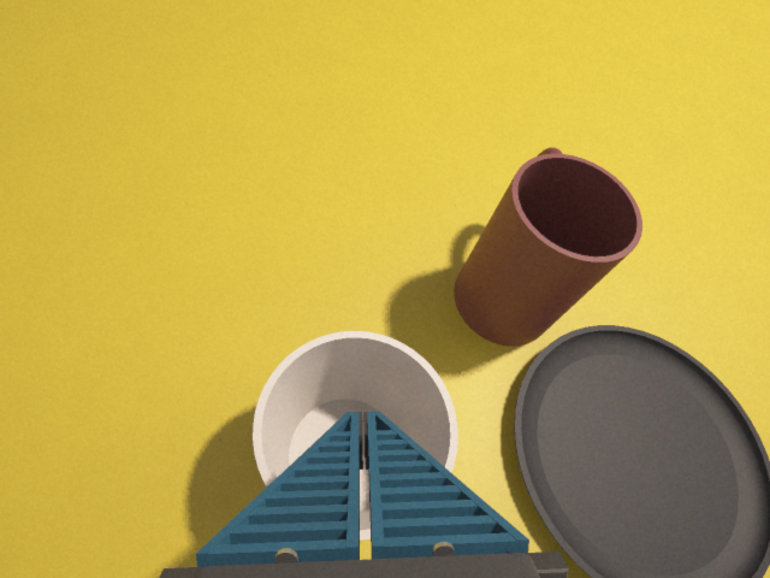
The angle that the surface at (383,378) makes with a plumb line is 10°.
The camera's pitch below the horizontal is 59°.
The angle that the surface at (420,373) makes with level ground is 82°.
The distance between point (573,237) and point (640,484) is 15.1 cm.
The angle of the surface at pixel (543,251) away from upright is 1°.
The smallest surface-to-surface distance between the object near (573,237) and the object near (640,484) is 0.8 cm.
